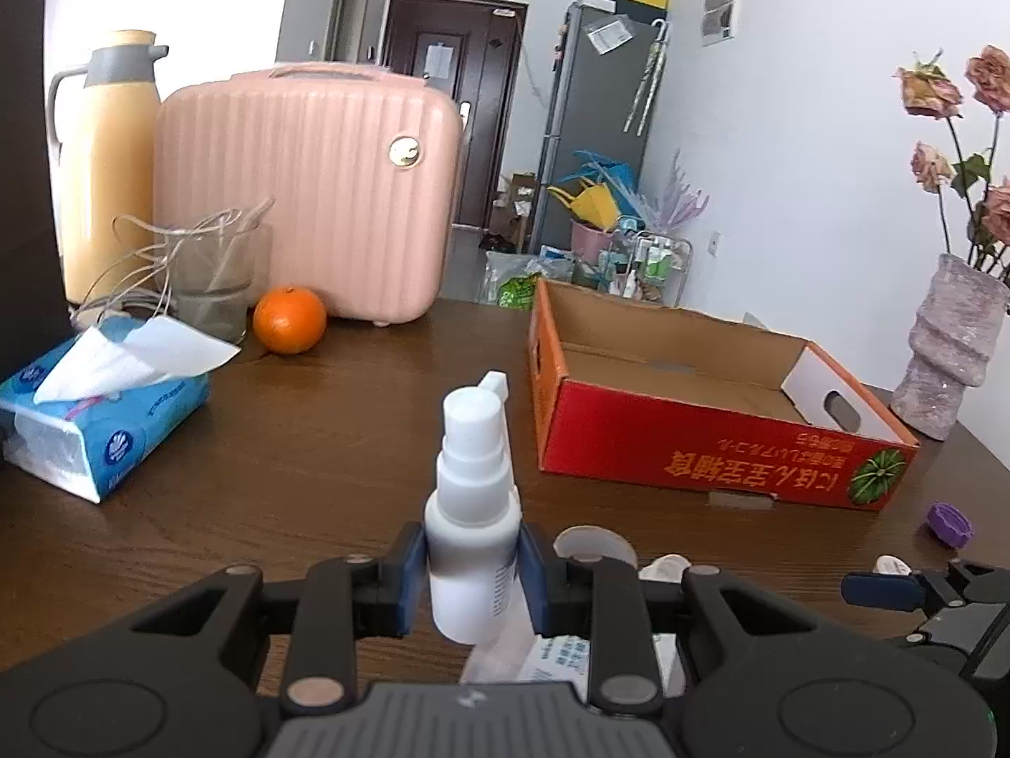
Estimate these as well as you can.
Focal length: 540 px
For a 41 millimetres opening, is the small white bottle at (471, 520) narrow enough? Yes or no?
yes
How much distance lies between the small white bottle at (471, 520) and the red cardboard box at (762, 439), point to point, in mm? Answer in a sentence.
The distance of the small white bottle at (471, 520) from the red cardboard box at (762, 439) is about 279 millimetres.
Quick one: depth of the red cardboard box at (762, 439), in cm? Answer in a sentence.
The distance from the camera to the red cardboard box at (762, 439) is 32.9 centimetres.
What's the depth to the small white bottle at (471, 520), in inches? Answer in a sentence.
The depth of the small white bottle at (471, 520) is 5.2 inches.
